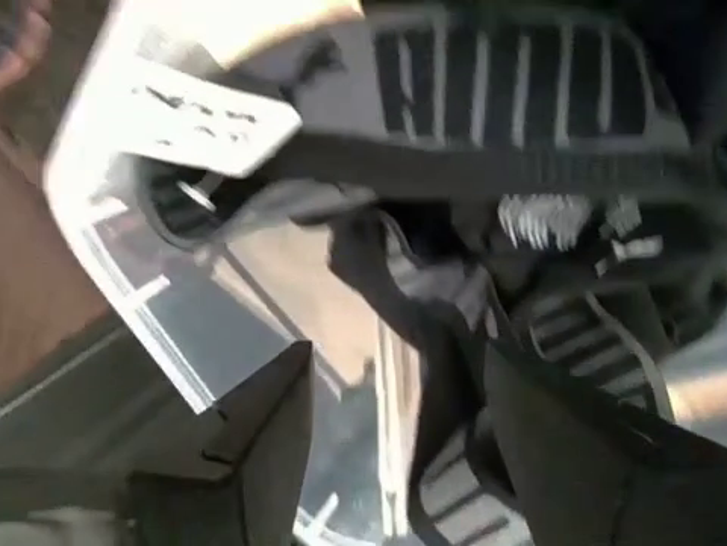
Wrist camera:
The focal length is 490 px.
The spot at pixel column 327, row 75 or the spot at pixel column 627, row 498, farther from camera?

The spot at pixel column 327, row 75 is further.

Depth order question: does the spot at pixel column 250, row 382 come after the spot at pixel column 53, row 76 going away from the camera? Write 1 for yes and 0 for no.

0

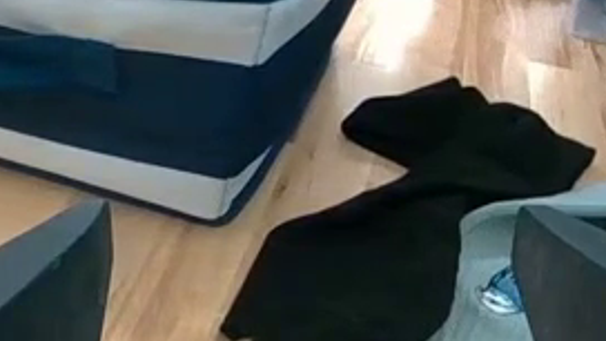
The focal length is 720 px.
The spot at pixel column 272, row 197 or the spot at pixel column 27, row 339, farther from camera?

The spot at pixel column 272, row 197 is further.

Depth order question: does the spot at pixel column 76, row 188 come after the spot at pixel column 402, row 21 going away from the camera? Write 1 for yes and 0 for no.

0

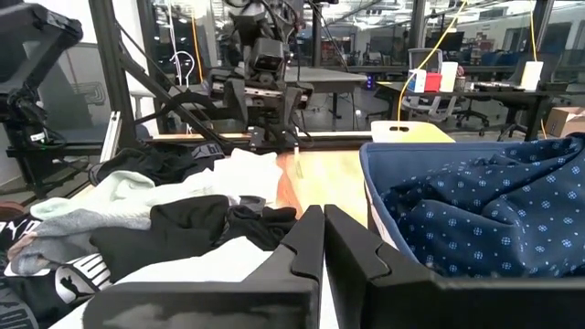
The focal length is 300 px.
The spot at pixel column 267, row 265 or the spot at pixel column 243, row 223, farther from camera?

The spot at pixel column 243, row 223 is further.

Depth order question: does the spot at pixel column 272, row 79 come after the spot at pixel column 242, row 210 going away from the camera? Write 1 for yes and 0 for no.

1

